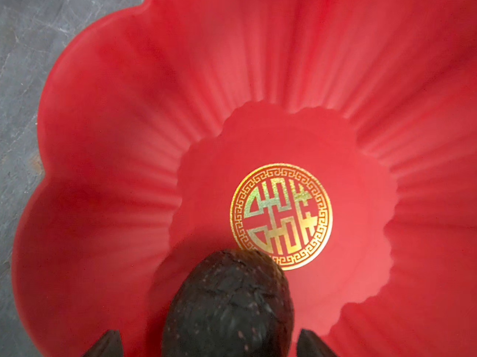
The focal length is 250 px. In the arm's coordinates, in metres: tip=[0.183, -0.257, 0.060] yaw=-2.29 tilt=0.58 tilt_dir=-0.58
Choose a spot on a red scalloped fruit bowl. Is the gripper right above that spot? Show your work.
Red scalloped fruit bowl: at (393, 84)
Going straight down, the gripper lands at: (208, 343)
Offset right in the image ~ 0.098 m
Offset up in the image ~ 0.113 m
Image right, in the arm's axes = (cos(yaw), sin(yaw)) = (cos(-2.29), sin(-2.29)) = (-0.659, -0.752)
Image up, in the arm's axes = (-sin(yaw), cos(yaw)) = (0.752, -0.659)
Move = offset right * image right + offset up * image up = 0.098 * (-0.659, -0.752) + 0.113 * (0.752, -0.659) = (0.020, -0.148) m
Target = tip + move = (0.183, -0.257) + (0.020, -0.148) = (0.203, -0.405) m
Length of the move = sqrt(0.020**2 + (-0.148)**2) = 0.149 m
Lined up (within 0.02 m)? 0.149 >= 0.02, so no
